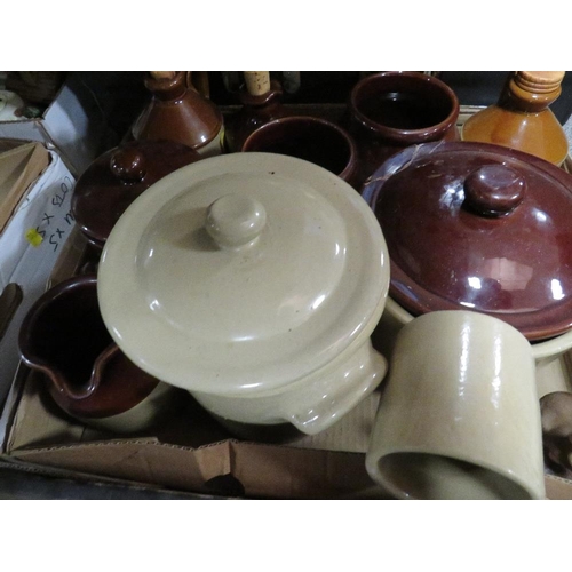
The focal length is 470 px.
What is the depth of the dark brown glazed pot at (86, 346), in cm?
62.1
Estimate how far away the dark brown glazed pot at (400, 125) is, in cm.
75.9
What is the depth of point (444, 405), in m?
0.427
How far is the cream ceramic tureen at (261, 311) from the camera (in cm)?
38.4
